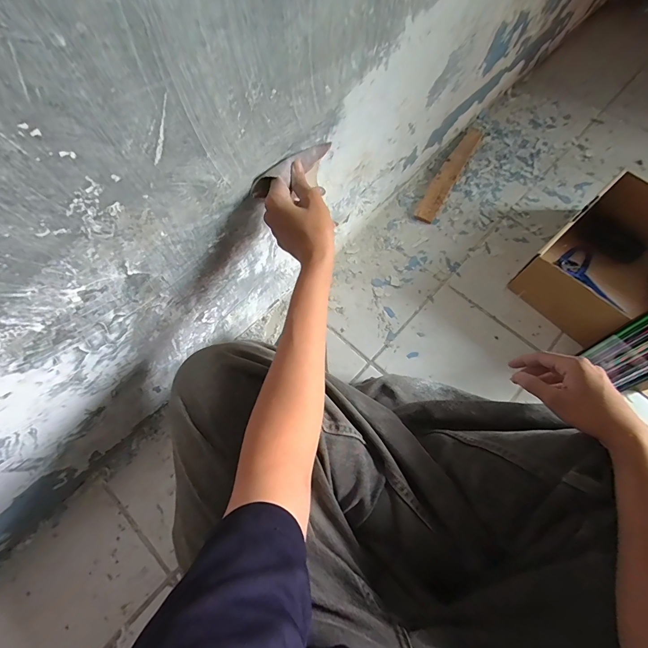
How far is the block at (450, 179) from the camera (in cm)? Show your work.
Edges: (475, 127), (420, 221)
Real size ≈ 22.4 cm
Apparent size = √((475 − 420)² + (221 − 127)²) = 109 px
Focal length ≈ 350 px
Distance = focal length × real size / apparent size = 350 × 22.4 / 109 = 71.9 cm
